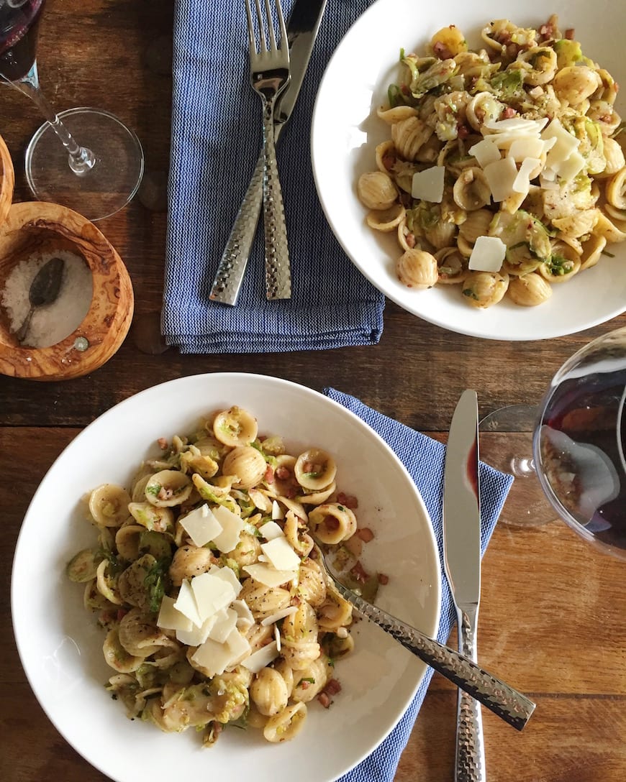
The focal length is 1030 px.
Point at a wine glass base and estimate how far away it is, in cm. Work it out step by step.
Pixel: (515, 463)
Edge pixels: (501, 408), (532, 525)
Apparent size = √((532 − 501)² + (525 − 408)²) = 121 px
True size ≈ 7.2 cm
Distance from the camera = focal length × true size ÷ apparent size = 1030 × 7.2 ÷ 121 = 61.3 cm
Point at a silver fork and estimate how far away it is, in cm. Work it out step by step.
Pixel: (437, 655)
Edge pixels: (311, 554), (528, 719)
Apparent size = √((528 − 311)² + (719 − 554)²) = 273 px
True size ≈ 13.8 cm
Distance from the camera = focal length × true size ÷ apparent size = 1030 × 13.8 ÷ 273 = 52.1 cm
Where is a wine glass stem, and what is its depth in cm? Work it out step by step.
Pixel: (65, 138)
Edge pixels: (24, 76), (88, 170)
Apparent size = √((88 − 24)² + (170 − 76)²) = 114 px
True size ≈ 6.5 cm
Distance from the camera = focal length × true size ÷ apparent size = 1030 × 6.5 ÷ 114 = 58.7 cm
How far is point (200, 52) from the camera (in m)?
0.615
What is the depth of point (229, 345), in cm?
59.9
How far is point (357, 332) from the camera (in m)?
0.598
